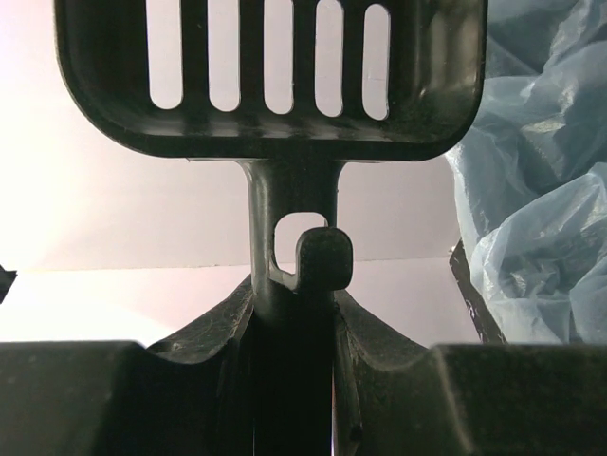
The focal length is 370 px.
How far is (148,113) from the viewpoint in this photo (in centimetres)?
10.1

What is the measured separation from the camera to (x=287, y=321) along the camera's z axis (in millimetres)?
93

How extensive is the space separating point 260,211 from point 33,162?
65.4 centimetres

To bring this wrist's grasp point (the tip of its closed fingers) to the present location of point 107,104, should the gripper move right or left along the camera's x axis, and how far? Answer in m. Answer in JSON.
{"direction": "left", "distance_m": 0.044}

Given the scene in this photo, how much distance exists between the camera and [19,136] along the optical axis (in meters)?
0.557

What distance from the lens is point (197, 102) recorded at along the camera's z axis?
0.350 feet

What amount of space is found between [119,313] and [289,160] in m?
0.736

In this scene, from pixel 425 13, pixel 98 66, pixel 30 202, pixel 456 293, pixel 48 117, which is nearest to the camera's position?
pixel 98 66

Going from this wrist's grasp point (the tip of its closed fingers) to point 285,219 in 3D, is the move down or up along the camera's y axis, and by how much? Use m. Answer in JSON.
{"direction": "up", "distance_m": 0.022}

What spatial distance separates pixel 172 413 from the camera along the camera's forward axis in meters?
0.031

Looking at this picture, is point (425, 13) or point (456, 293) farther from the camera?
point (456, 293)

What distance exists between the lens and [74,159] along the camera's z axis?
1.940 ft

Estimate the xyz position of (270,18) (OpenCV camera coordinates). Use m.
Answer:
(-0.030, -0.248, 0.433)

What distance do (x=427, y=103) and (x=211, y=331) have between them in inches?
3.59

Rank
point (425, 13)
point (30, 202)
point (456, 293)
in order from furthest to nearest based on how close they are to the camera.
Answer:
point (456, 293) > point (30, 202) > point (425, 13)

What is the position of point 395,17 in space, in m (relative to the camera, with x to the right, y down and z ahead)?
(0.031, -0.067, 0.116)

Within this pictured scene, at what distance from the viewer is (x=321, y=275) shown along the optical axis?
91 mm

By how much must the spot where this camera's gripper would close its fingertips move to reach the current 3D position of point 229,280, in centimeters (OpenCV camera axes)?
(-13.6, 8.5, 62.2)

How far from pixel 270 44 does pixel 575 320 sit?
1.426 ft

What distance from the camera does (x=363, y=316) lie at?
0.308 ft

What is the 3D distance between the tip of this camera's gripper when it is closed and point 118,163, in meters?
0.551

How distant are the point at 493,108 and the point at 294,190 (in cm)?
11.8

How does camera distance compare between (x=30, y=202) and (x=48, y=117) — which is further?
(x=30, y=202)

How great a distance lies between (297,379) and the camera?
0.301ft

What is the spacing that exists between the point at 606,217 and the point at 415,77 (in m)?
0.086

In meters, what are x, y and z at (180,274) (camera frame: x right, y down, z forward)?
(-0.244, 0.092, 0.781)

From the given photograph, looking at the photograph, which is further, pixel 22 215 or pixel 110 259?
pixel 110 259
